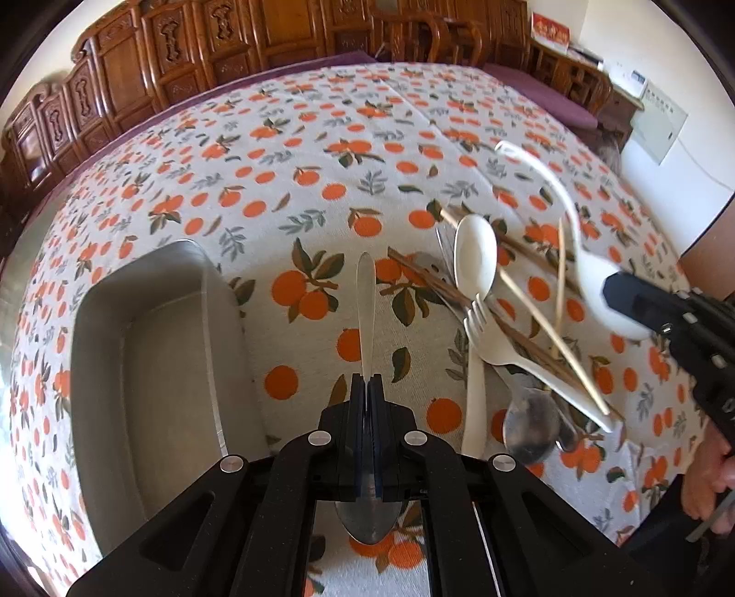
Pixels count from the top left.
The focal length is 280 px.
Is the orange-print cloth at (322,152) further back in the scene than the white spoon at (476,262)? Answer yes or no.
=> Yes.
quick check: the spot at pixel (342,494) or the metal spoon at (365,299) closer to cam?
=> The spot at pixel (342,494).
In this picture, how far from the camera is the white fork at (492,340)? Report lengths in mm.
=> 158 mm.
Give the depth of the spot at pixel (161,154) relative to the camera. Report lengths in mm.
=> 288 mm.
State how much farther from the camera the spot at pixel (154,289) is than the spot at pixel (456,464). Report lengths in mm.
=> 92 mm.
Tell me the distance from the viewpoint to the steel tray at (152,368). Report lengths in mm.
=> 156 mm.
